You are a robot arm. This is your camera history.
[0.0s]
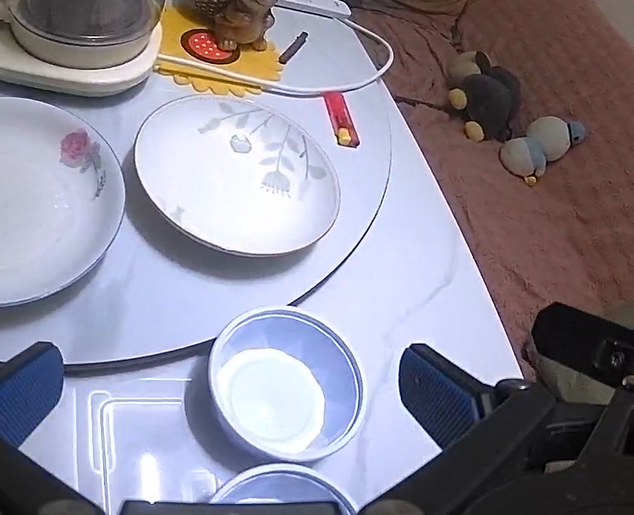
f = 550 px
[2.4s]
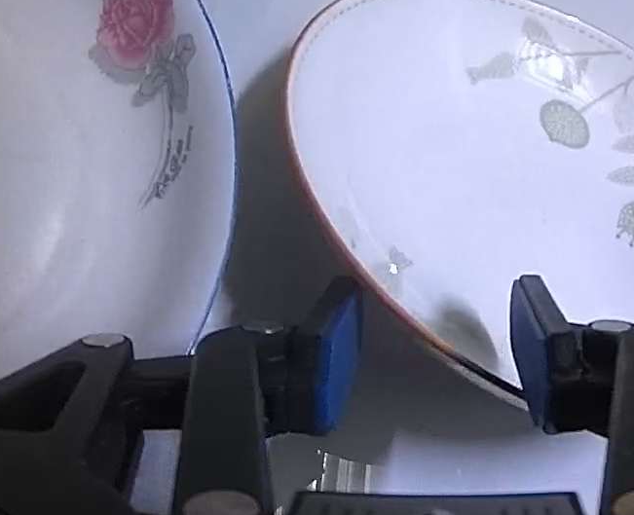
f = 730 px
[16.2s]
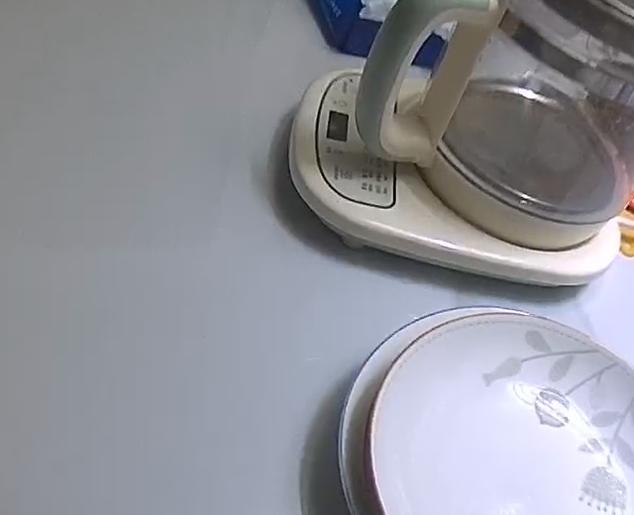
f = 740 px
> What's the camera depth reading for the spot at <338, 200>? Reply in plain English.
Roughly 0.438 m.
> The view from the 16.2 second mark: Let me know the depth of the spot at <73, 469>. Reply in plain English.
It's about 0.330 m away.
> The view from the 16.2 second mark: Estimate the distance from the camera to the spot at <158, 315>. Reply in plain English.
Close to 0.401 m.
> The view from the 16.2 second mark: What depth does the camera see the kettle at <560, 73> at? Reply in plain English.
Its depth is about 0.365 m.
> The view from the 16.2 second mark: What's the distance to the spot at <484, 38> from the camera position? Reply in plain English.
Somewhere near 0.384 m.
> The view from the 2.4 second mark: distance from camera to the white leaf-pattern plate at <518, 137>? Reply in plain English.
Roughly 0.223 m from the viewpoint.
